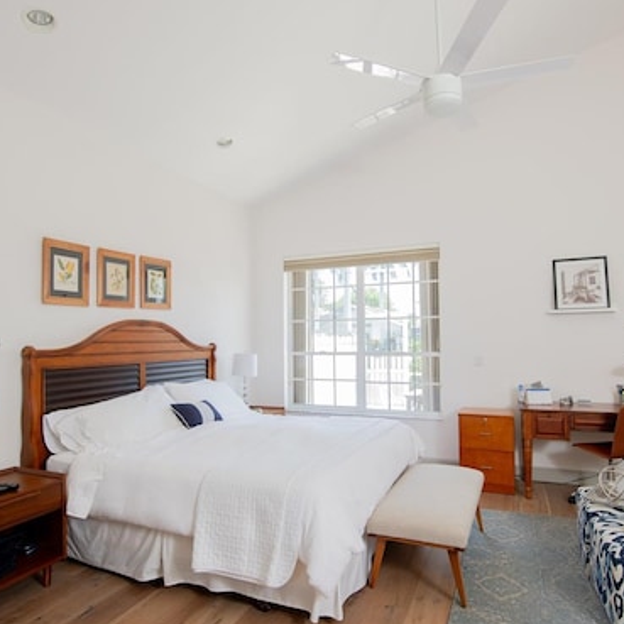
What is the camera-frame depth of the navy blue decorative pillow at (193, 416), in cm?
346.1
